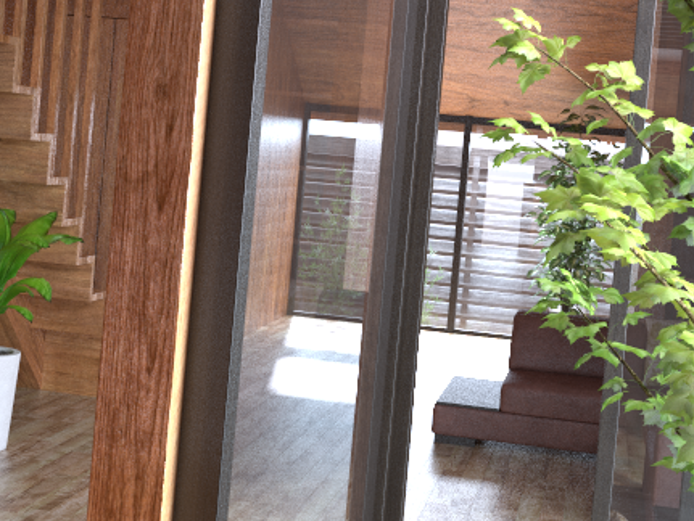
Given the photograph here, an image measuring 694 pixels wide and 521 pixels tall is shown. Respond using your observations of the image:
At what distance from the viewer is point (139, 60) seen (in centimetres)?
181

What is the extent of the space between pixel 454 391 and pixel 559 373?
0.49 metres

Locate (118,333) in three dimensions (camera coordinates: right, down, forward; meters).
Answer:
(-0.29, 0.09, 1.84)

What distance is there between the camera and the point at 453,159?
10.2 m

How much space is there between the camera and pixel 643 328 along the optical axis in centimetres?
381

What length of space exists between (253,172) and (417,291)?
6.63 feet

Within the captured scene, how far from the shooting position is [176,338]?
183 cm

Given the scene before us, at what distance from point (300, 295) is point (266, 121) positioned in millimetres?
492

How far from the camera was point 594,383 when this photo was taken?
6499mm

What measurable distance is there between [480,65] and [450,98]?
499 mm

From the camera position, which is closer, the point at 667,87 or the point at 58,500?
the point at 667,87

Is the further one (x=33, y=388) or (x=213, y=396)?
(x=33, y=388)

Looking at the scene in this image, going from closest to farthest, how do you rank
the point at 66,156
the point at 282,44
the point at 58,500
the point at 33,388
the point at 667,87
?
the point at 282,44 < the point at 667,87 < the point at 58,500 < the point at 66,156 < the point at 33,388

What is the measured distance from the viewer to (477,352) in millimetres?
9396

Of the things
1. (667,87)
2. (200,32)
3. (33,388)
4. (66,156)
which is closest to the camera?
(200,32)

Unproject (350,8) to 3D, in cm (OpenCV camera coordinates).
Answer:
(1, -51, 284)

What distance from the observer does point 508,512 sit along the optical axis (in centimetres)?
534

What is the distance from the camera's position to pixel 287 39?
2322 millimetres

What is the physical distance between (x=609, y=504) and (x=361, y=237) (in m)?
1.12

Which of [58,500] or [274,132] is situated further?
[58,500]

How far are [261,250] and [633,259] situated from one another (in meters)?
0.60

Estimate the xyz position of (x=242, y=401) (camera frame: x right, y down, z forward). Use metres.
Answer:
(-0.17, 0.22, 2.27)

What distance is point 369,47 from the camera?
3106 millimetres
